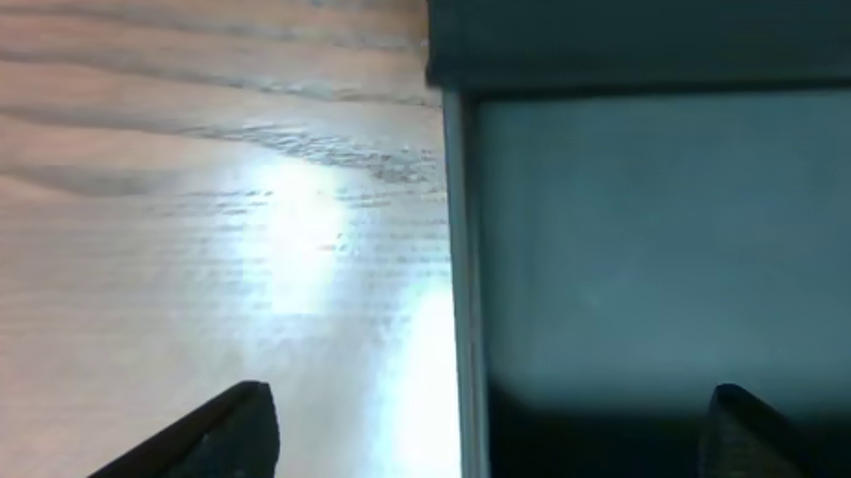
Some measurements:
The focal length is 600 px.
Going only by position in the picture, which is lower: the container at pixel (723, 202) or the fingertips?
The fingertips are lower in the picture.
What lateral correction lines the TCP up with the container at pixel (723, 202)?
7.3 centimetres to the right, more or less.
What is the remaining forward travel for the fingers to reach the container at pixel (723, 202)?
About 9.4 centimetres, forward only.
